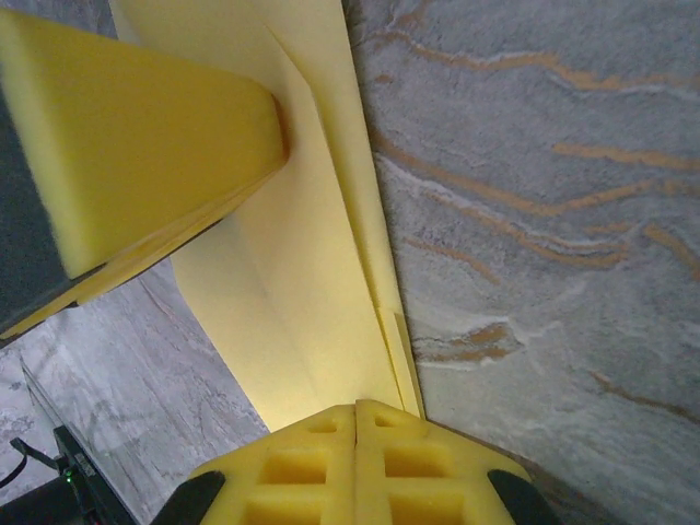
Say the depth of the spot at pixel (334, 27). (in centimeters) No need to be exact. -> It's roughly 7 cm from the lens.
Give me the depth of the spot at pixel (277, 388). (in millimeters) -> 117 mm.
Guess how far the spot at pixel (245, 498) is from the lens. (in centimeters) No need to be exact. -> Roughly 6 cm.
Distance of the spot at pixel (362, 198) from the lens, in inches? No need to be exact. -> Its depth is about 3 in.
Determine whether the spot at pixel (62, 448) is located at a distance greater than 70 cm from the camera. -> No
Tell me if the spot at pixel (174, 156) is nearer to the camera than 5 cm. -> No
